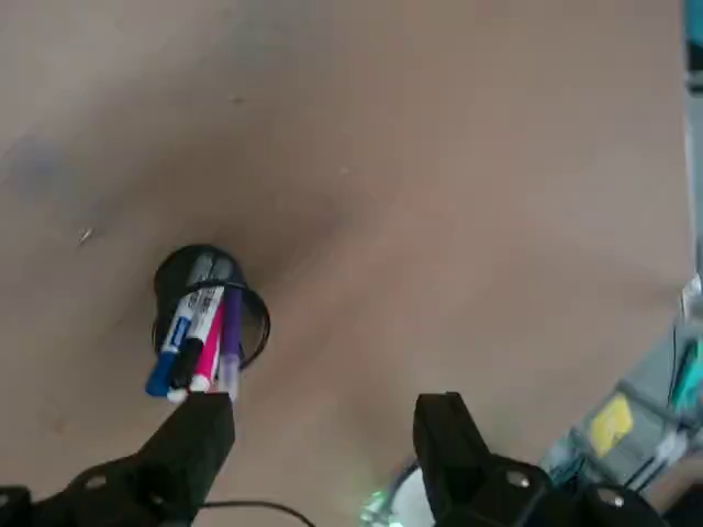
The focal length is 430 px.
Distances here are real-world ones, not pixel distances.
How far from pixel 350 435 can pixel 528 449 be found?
1.401ft

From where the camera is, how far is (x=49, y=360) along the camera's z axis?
380 mm

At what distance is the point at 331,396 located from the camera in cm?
54.3

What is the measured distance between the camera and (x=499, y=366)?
67.2cm

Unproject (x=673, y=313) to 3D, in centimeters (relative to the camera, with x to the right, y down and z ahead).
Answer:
(65.5, 9.3, 86.4)

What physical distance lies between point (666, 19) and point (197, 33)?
58.8cm

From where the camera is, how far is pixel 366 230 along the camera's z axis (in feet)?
1.550

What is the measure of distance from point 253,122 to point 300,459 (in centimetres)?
42.5

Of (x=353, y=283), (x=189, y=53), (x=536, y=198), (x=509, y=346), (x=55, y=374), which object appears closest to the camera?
(x=189, y=53)

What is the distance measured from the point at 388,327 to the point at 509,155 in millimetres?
261

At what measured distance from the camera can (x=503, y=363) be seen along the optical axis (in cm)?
67.4

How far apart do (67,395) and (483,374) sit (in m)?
0.544

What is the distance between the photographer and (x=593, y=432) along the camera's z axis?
8.760 feet

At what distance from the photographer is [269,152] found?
1.298 ft

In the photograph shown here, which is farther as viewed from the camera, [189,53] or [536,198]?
[536,198]

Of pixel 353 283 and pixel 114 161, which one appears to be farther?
pixel 353 283

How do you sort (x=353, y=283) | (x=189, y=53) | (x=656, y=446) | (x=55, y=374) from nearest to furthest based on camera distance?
(x=189, y=53) → (x=55, y=374) → (x=353, y=283) → (x=656, y=446)

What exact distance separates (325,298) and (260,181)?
152mm

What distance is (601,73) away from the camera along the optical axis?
0.536 metres

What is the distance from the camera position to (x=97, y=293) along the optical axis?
37.6 centimetres

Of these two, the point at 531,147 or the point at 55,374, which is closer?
the point at 55,374

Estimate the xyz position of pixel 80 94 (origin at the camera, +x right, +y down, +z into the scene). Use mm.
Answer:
(-208, -132, 320)

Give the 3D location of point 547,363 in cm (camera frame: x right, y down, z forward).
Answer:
(33.2, 16.6, 72.9)
